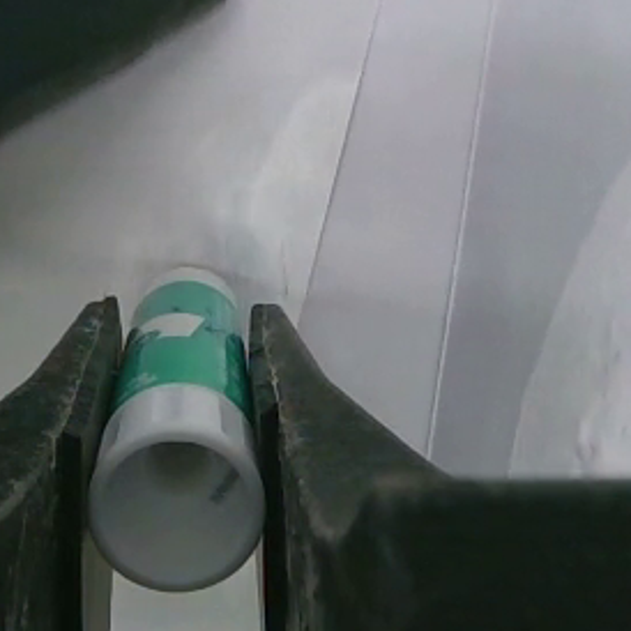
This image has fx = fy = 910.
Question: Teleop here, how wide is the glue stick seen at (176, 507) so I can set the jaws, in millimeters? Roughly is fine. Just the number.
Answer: 17

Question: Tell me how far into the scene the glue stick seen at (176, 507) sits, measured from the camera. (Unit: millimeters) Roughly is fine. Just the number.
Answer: 102

